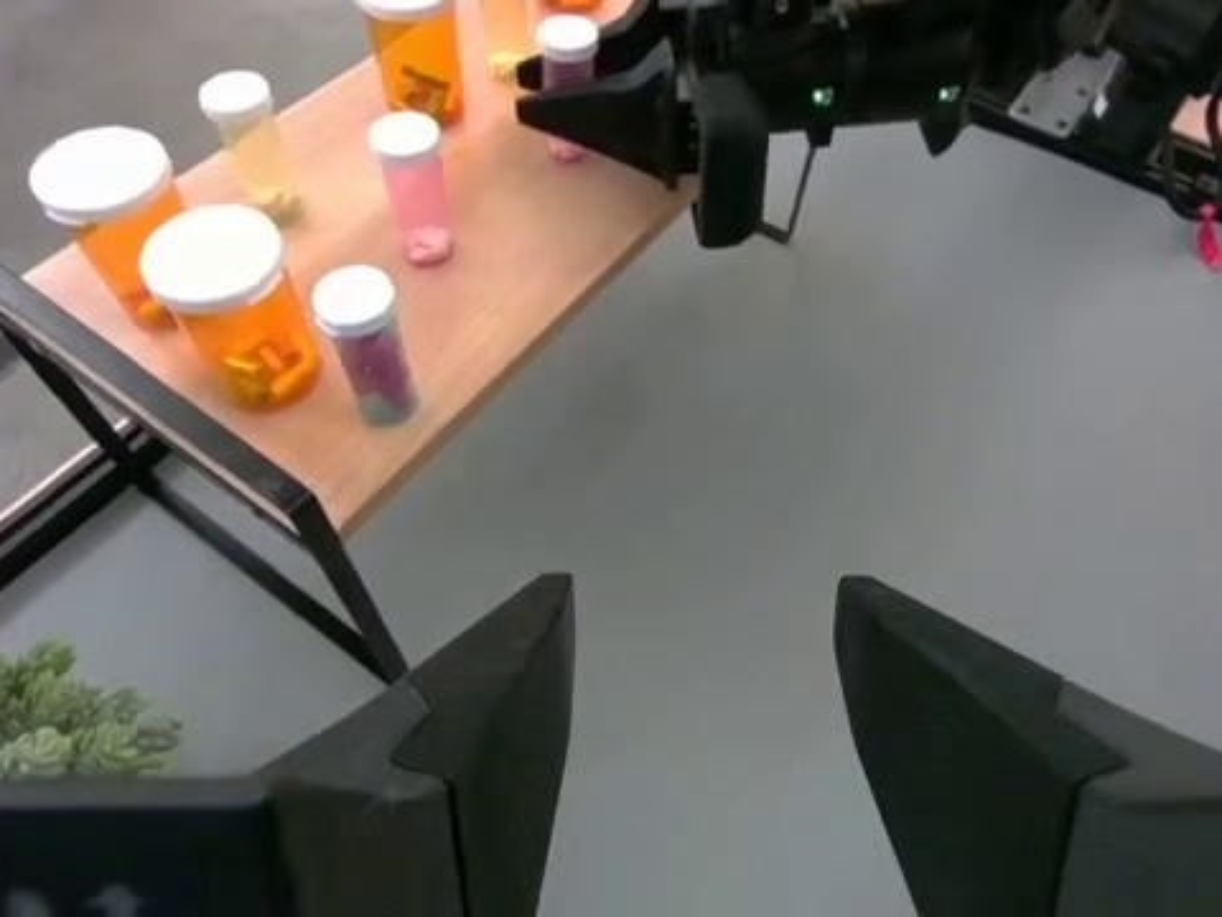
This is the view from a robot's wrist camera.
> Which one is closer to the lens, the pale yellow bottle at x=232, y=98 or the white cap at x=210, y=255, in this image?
That would be the white cap.
